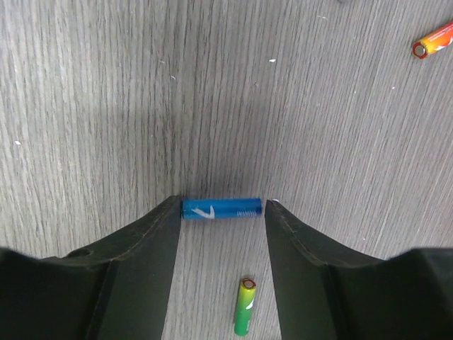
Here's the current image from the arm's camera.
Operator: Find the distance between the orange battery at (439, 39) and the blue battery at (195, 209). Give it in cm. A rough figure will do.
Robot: about 16 cm
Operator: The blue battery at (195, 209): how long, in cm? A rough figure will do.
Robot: about 4 cm
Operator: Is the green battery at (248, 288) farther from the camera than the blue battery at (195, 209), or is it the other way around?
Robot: the green battery
